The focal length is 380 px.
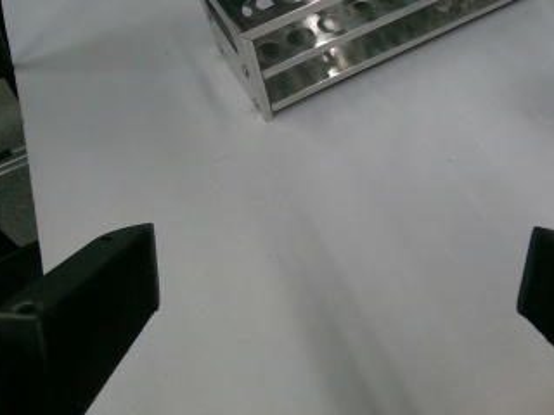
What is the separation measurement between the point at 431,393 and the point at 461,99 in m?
0.188

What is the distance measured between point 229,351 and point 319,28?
0.669 feet

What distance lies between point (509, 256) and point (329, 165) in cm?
11.6

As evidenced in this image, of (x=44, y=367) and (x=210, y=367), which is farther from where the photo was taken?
(x=210, y=367)

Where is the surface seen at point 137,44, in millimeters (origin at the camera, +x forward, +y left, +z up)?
(342, 124, 146)

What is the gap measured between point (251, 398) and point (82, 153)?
21.6 centimetres

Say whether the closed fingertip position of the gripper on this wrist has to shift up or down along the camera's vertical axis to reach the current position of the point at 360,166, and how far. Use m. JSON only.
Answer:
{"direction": "up", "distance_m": 0.033}

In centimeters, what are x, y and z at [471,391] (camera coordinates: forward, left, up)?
(16.8, -9.0, -8.5)

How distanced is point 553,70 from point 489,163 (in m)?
0.096

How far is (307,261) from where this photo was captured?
21.4 cm

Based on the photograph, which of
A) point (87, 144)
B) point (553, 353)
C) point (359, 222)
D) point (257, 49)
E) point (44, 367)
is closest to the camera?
point (44, 367)

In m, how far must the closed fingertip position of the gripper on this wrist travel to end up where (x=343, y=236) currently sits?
0.109

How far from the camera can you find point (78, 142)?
29.5 centimetres

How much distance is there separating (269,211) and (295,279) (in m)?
0.047

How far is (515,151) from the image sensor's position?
0.734 feet

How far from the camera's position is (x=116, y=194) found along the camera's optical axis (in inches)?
10.38

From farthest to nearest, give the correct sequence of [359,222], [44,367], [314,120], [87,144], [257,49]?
[87,144] → [314,120] → [257,49] → [359,222] → [44,367]

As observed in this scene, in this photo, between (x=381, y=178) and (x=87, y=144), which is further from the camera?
(x=87, y=144)

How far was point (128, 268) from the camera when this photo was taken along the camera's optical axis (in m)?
0.083

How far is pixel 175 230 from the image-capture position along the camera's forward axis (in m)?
0.241

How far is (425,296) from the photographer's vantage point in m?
0.193

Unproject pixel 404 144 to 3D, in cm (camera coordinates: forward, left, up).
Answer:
(24.1, -8.3, 4.1)

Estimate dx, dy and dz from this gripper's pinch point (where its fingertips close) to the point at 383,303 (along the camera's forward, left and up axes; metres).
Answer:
(0.083, -0.041, -0.044)

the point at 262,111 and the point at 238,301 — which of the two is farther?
the point at 262,111

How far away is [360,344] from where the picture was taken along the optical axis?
0.615ft

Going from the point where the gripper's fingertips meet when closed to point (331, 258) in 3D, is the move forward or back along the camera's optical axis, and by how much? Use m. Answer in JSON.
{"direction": "forward", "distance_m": 0.101}

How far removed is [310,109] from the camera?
0.269 metres
